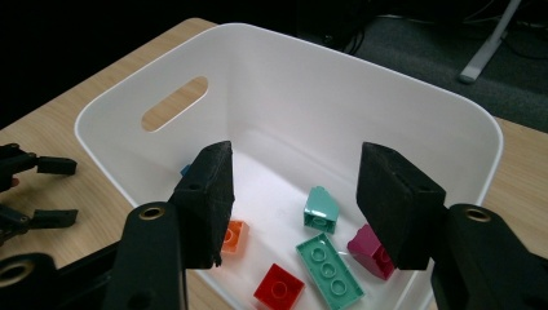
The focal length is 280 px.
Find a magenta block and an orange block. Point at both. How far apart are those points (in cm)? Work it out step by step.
Magenta block: at (366, 248), depth ≈ 24.2 cm
Orange block: at (238, 229), depth ≈ 27.9 cm
Gap across the image ≈ 11.5 cm
Depth gap = 27.9 − 24.2 = 3.7 cm
Total distance = √(gap across the image² + depth gap²) = √(11.5² + 3.7²) = 12.1 cm
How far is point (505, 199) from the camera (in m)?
0.285
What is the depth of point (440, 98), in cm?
18.8
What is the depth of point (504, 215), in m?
0.276
